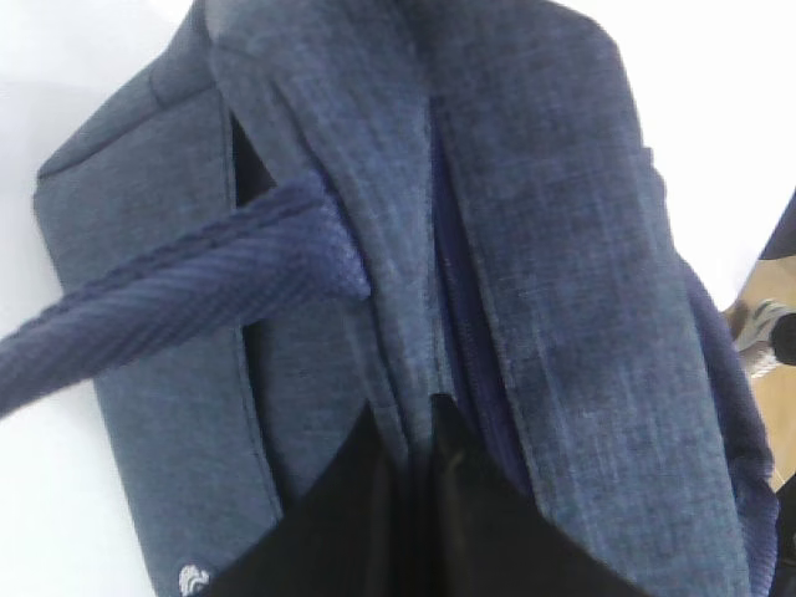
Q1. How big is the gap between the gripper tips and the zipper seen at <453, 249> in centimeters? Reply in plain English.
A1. Distance from the fingertips to the zipper seen at <453, 249>: 4.2 cm.

